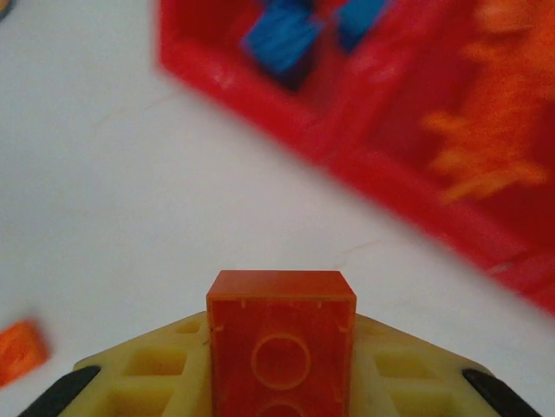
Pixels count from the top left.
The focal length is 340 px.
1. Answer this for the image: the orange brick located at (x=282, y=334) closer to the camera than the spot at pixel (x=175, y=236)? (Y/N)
Y
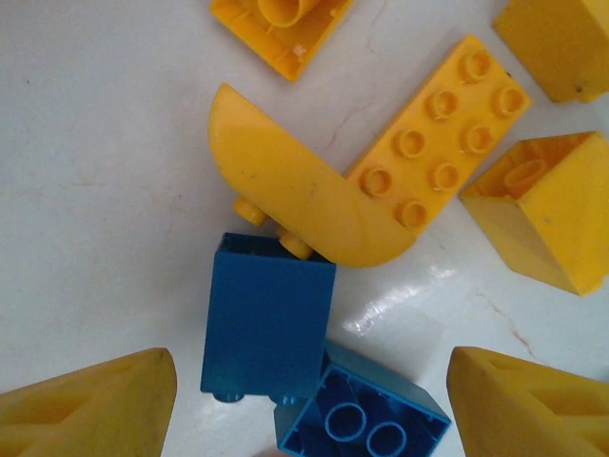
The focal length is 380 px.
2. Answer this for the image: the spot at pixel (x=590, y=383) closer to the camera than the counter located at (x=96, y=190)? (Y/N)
Y
